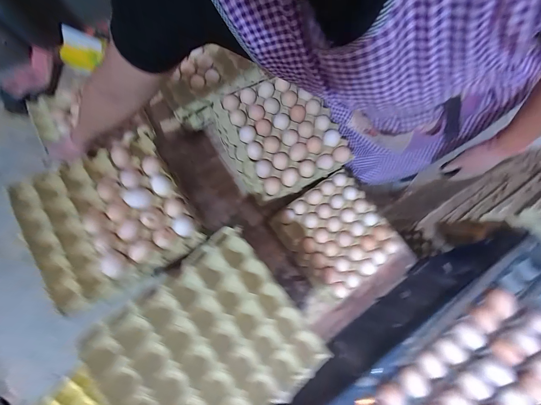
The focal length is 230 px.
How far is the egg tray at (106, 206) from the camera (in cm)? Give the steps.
Edges: (31, 255), (175, 184)
Physical size: about 34.4 cm
Size in pixels = sqrt((175 - 31)^2 + (255 - 184)^2) = 161 px
Depth = focal length * physical size / size in pixels = 230 * 34.4 / 161 = 49.1 cm
